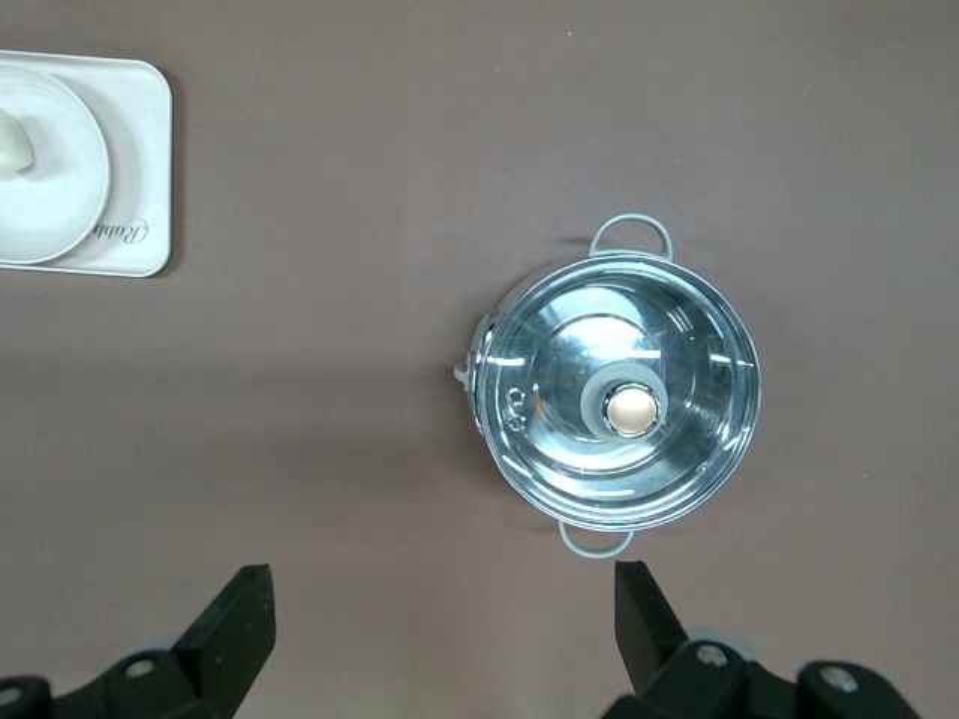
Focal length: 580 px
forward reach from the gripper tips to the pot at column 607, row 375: 299 mm
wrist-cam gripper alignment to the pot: Right: 112 mm / up: 15 mm
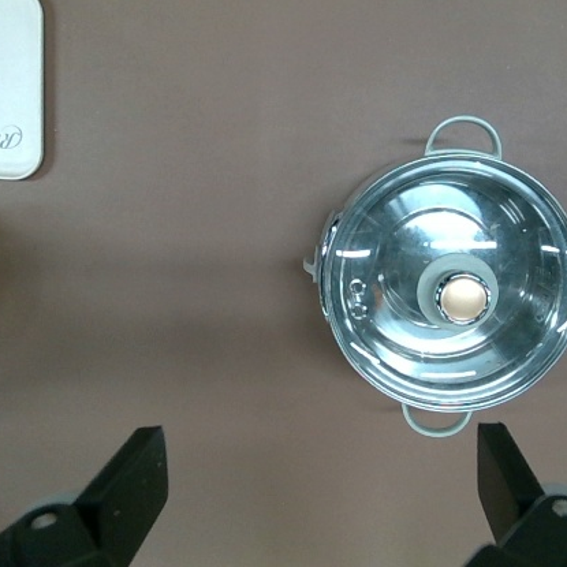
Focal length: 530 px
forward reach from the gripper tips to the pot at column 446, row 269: 284 mm
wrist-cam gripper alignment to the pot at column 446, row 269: Right: 88 mm / up: 3 mm
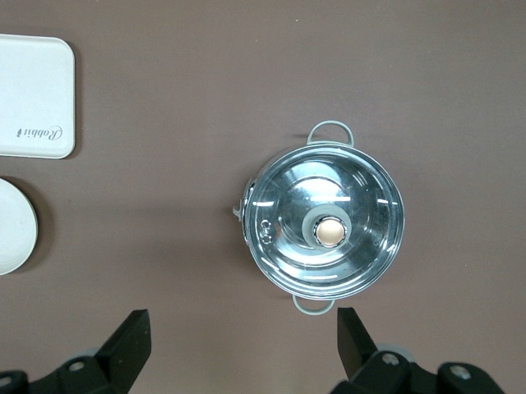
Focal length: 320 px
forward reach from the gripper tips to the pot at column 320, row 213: 281 mm
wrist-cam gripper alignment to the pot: Right: 91 mm / up: 7 mm
